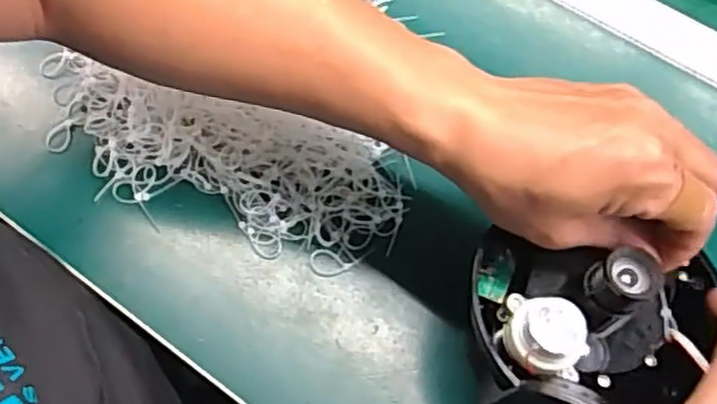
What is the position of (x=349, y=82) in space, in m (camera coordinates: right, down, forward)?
(-0.005, -0.053, 0.313)

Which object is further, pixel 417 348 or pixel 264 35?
pixel 417 348

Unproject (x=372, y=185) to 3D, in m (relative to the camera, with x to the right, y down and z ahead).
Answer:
(0.008, -0.010, 0.434)

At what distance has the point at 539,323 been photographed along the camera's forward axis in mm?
319

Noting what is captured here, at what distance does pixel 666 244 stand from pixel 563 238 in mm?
48

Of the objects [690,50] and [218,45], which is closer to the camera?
[218,45]

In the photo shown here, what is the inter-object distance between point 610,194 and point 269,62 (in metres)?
0.16

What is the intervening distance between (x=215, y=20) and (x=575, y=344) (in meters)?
0.21

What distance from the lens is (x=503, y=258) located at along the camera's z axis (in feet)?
1.24

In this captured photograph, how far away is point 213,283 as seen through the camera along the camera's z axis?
412 mm

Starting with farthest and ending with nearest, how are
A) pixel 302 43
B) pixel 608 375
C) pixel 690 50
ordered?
pixel 690 50 → pixel 608 375 → pixel 302 43

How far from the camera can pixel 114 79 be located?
1.430ft

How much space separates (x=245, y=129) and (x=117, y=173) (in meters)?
0.08

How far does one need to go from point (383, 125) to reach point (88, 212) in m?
0.20

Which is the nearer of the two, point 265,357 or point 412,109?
point 412,109

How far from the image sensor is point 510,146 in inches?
12.36

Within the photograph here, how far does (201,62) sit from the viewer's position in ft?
1.05

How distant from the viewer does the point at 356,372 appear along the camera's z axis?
40.2 centimetres

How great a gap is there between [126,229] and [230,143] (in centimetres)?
8.1

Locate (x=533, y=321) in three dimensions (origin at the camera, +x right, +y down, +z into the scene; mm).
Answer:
(75, 51, 320)

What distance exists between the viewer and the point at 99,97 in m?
0.43

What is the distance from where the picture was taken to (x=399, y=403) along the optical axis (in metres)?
0.40

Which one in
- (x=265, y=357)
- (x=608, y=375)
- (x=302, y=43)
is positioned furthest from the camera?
(x=265, y=357)
